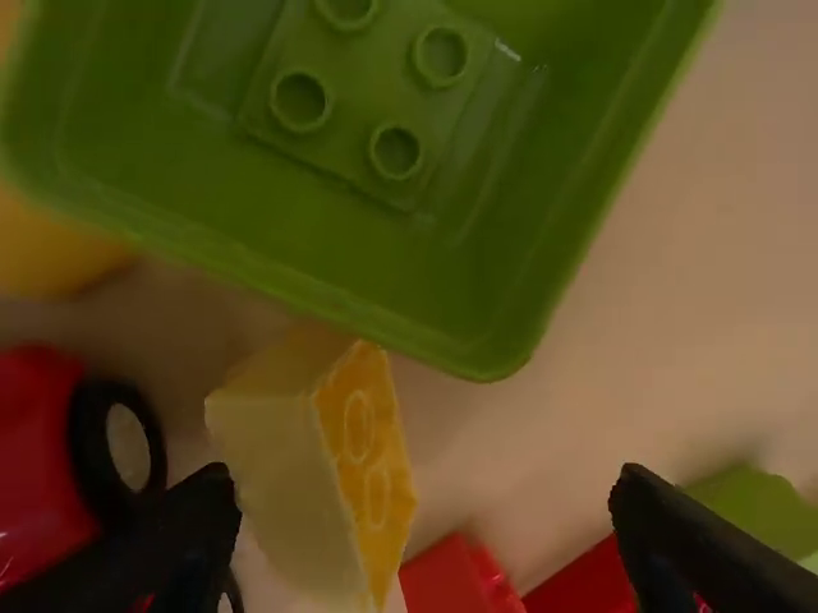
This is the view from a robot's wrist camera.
sideways alignment to the yellow block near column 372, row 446:
Left by 9 millimetres.
camera-to-yellow block distance:
88 millimetres.
Aim at the yellow block image vertical direction:
Up.
